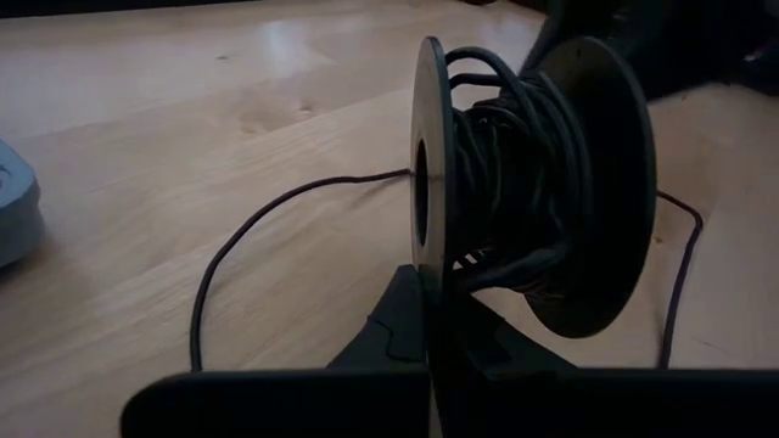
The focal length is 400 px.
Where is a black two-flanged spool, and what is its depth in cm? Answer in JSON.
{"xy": [582, 290], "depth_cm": 8.8}
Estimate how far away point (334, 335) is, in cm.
11.3
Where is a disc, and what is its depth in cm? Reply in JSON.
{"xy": [593, 77], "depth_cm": 9.0}
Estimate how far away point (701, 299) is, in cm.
15.2
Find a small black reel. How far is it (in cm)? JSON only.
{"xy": [533, 183], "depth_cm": 9.0}
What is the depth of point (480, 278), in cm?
9.0
